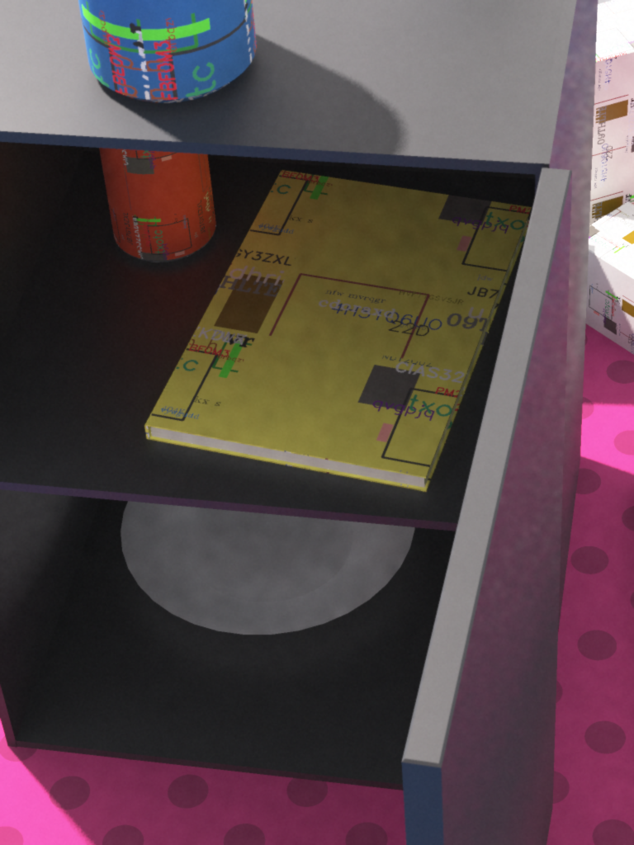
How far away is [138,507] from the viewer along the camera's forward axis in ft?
4.851

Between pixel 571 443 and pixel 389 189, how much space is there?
0.689ft

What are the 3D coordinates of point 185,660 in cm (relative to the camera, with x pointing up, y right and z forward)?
(-16.2, -8.9, 140.1)

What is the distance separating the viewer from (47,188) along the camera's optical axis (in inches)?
52.40

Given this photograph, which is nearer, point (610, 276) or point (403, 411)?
point (403, 411)

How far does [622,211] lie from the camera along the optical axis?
1.606m

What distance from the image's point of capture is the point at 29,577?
136.1 cm

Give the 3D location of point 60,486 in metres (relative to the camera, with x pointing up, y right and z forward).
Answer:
(-0.036, -0.146, 1.175)

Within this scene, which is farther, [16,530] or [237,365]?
[16,530]

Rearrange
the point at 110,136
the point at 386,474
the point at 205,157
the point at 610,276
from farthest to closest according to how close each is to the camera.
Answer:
the point at 610,276 > the point at 205,157 > the point at 386,474 > the point at 110,136

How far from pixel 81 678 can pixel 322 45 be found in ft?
1.761

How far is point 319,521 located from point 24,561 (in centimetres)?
23.4

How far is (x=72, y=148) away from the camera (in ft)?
4.516

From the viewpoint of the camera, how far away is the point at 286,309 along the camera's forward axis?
1.255m

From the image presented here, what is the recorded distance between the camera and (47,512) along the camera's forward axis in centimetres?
138.9

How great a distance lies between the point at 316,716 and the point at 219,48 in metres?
0.529

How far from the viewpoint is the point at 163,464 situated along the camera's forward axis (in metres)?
1.183

